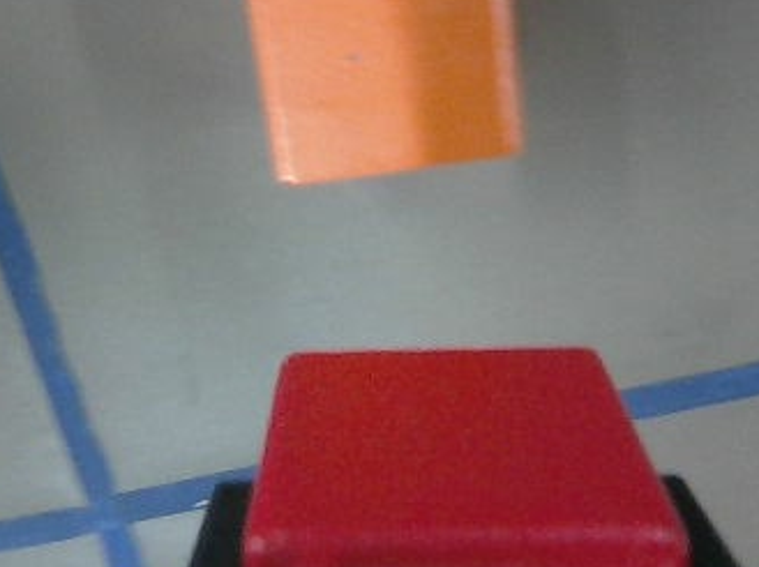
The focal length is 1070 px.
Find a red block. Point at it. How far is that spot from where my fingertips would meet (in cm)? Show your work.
Where the fingertips would meet: pixel (446, 541), depth ≈ 16.0 cm
Red block: pixel (467, 538), depth ≈ 12.0 cm
Ahead = object depth − fingertip depth = 12.0 − 16.0 = -4.0 cm
Right of the fingertips ≈ -0.1 cm
Down from the fingertips ≈ -1.5 cm
Total distance = √(ahead² + right² + down²) = √((-4.0)² + (-0.1)² + (-1.5)²) = 4.3 cm
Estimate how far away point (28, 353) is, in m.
0.28
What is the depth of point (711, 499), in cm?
28.9
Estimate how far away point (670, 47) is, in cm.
25.1
